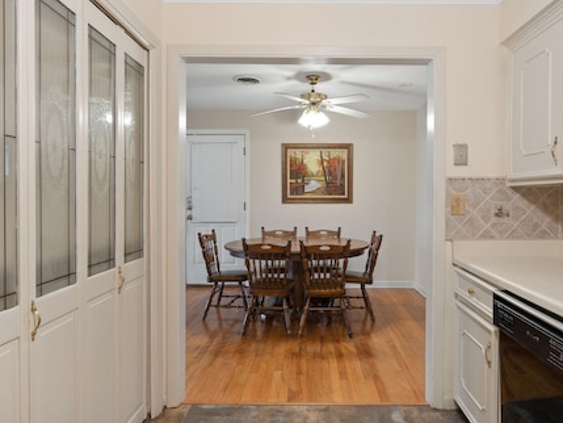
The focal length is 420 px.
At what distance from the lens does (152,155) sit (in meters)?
2.37

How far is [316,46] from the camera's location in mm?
2402

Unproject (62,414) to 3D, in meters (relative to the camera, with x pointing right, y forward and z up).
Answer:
(-0.77, 1.58, -0.72)

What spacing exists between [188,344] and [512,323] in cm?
270

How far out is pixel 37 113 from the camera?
4.70 ft

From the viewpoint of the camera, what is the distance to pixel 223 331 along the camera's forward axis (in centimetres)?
392

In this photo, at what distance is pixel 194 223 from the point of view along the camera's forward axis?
5.89 meters

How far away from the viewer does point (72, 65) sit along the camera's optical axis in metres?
1.64

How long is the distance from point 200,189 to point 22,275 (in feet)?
14.9

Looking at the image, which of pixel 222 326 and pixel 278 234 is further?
pixel 278 234

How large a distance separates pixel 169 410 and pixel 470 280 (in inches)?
72.1

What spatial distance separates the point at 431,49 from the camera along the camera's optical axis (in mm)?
2344

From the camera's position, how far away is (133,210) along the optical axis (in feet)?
7.24

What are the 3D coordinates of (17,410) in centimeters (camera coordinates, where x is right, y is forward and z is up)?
(-78, 134, -59)

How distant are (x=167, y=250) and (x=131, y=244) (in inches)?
12.2

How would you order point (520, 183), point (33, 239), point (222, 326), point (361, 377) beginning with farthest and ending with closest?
point (222, 326) > point (361, 377) > point (520, 183) > point (33, 239)

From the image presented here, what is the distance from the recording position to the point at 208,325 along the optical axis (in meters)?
4.13

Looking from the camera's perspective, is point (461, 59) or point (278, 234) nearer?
point (461, 59)

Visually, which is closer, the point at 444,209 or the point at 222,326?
the point at 444,209

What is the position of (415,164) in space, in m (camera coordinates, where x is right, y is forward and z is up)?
(1.80, 5.48, 0.62)

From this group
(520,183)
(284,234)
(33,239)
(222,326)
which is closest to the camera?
(33,239)

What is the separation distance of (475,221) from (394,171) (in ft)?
10.7

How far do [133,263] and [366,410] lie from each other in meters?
1.53
